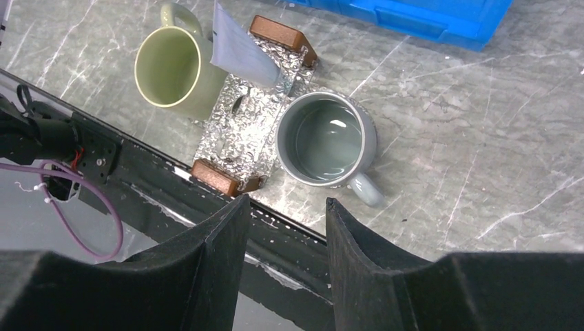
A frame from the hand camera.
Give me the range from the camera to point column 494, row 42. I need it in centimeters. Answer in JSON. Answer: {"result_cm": 32}
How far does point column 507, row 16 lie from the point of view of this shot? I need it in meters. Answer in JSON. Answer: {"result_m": 0.32}
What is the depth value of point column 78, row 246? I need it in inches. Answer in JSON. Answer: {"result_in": 19}
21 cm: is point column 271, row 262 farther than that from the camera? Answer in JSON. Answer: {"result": true}
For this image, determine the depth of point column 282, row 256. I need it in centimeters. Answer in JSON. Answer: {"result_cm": 39}
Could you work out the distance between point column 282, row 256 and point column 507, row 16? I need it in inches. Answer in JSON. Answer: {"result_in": 15}
